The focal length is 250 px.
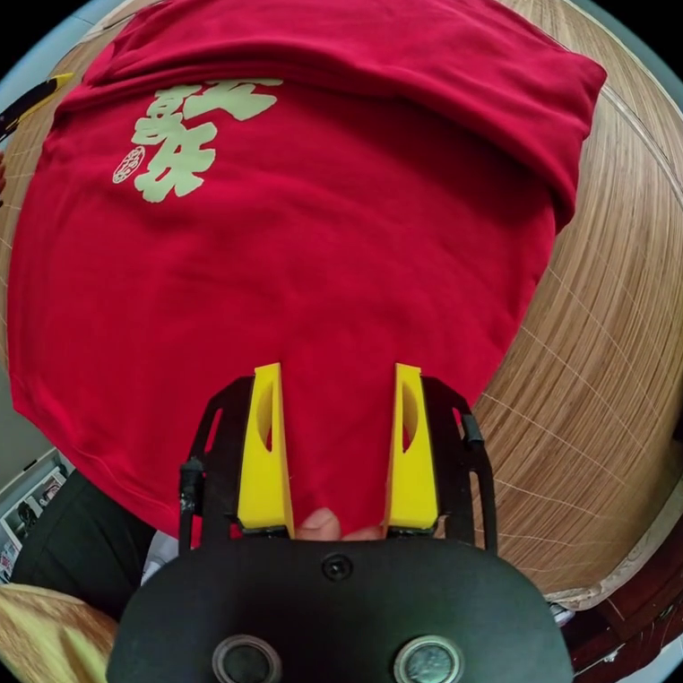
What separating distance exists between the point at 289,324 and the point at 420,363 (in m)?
0.082

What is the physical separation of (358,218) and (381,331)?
6.6cm

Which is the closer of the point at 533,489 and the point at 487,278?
the point at 487,278

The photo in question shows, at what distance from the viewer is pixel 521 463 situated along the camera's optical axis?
0.555ft

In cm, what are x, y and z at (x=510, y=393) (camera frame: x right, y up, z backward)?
(12.6, -3.4, -15.9)

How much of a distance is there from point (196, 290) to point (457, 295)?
159 millimetres

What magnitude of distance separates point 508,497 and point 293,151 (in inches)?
12.58

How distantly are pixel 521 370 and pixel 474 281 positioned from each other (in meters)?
0.078

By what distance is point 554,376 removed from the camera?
0.514ft

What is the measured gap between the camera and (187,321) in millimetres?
145

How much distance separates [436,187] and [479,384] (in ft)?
0.406

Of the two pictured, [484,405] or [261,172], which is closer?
[261,172]

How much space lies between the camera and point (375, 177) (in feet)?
0.428

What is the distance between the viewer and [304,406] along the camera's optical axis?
15.2 centimetres

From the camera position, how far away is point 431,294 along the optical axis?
0.142 metres

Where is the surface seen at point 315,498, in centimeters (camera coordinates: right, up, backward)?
(-1.9, -11.4, -15.9)

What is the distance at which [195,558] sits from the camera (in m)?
0.037

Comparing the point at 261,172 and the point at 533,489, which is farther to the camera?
the point at 533,489

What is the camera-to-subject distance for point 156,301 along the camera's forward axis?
0.142 metres

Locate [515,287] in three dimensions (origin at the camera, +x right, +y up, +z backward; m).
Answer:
(0.107, 0.036, -0.133)

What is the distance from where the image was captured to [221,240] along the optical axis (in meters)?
0.135
